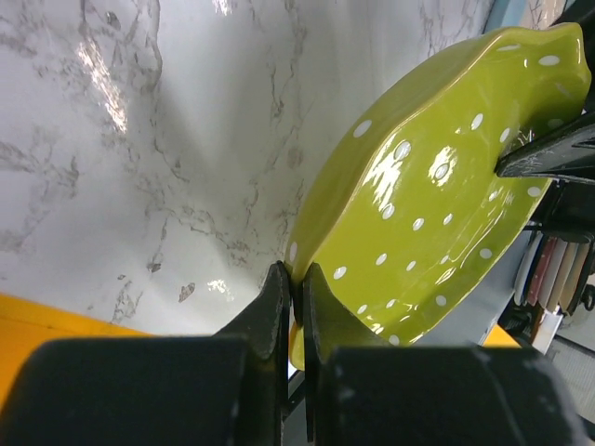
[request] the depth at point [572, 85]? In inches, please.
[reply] 6.5 inches
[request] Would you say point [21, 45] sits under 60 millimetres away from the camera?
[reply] no
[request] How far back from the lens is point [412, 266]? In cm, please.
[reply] 21.4 centimetres
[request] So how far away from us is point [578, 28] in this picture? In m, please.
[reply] 0.139 metres
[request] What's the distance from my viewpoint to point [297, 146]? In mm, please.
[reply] 205 millimetres
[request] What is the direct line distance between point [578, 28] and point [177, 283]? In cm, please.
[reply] 20.1 centimetres
